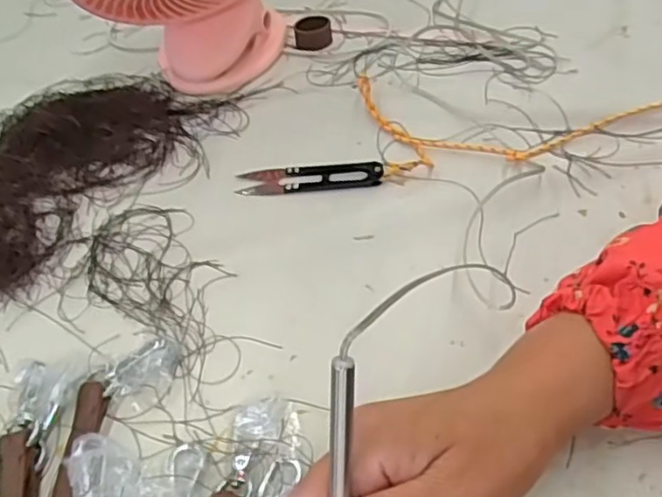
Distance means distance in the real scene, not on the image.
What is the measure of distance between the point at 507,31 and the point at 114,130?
316 millimetres

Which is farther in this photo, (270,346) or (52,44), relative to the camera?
(52,44)

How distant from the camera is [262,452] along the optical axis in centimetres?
33.0

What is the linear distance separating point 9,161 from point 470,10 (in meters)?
0.38

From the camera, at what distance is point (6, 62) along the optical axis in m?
0.56

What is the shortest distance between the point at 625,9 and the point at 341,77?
0.774 feet

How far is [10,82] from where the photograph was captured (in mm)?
545

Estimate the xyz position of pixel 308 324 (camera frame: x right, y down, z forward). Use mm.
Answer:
(-14, 45, 391)

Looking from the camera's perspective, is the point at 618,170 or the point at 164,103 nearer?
the point at 618,170

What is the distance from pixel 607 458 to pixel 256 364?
0.19 m

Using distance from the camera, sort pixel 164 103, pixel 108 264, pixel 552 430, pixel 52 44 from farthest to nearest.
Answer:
pixel 52 44 → pixel 164 103 → pixel 108 264 → pixel 552 430

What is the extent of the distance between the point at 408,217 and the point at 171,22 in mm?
240

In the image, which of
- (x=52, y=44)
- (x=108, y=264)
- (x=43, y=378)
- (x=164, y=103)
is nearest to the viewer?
(x=43, y=378)

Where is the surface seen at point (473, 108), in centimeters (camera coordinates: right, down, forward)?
(10.3, -10.1, 47.3)

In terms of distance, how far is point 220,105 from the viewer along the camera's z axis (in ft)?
1.63

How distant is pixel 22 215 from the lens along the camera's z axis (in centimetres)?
45.6

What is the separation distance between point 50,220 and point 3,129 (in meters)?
0.10

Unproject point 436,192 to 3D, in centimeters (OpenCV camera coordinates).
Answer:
(7.0, -3.7, 43.4)

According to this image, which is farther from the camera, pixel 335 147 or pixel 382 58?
pixel 382 58

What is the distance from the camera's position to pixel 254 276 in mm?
412

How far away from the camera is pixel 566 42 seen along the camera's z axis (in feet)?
1.69

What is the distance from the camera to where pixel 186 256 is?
420 mm

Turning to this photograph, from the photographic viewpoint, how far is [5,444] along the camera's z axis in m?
0.34
